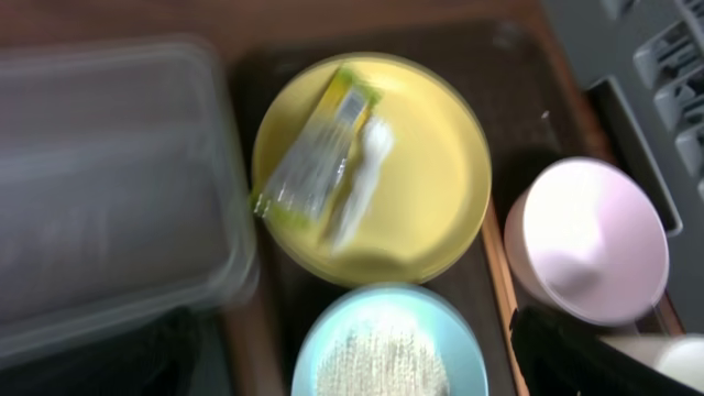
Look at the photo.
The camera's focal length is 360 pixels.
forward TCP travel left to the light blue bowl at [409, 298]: 11.2 centimetres
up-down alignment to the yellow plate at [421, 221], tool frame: down: 7.0 centimetres
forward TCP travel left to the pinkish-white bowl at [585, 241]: 18.5 centimetres
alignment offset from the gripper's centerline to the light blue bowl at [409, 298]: right: 3.7 centimetres, then down: 9.0 centimetres
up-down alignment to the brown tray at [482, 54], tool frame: up: 4.6 centimetres
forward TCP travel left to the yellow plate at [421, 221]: 17.9 centimetres
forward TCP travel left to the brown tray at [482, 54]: 30.1 centimetres
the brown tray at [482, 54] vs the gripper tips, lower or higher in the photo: higher
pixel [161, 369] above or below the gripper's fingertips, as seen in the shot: below
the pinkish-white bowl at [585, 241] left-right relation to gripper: right
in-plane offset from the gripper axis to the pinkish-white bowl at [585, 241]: right: 19.7 centimetres, then down: 9.3 centimetres
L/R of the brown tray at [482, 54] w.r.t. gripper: right
